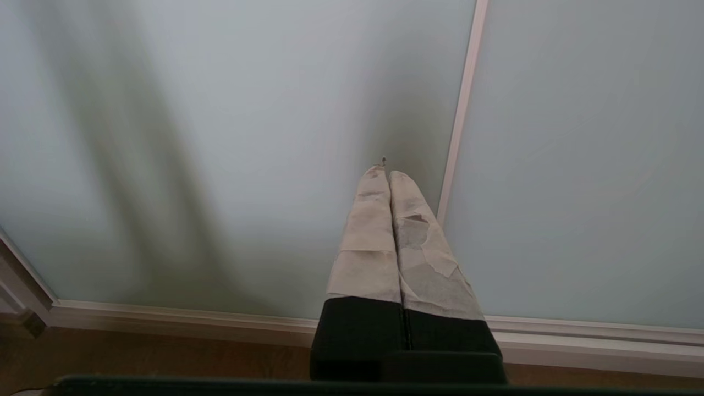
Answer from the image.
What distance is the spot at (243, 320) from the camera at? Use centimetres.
About 78.2 centimetres.

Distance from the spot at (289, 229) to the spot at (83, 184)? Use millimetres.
About 335 millimetres.

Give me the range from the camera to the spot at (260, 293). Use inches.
About 28.2 inches.

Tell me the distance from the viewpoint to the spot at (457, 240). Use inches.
About 22.8 inches.

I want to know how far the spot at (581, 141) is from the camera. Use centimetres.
About 45.0 centimetres.

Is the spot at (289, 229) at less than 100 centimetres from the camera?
Yes.

